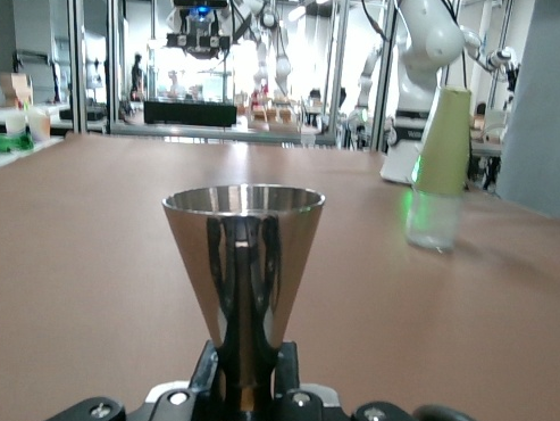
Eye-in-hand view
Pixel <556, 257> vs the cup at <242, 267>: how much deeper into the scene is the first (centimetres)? 53.6 cm.
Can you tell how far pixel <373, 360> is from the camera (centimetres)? 36.5 cm.
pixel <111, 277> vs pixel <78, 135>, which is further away Pixel <78, 135>.
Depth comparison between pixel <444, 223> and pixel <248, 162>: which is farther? Pixel <248, 162>.
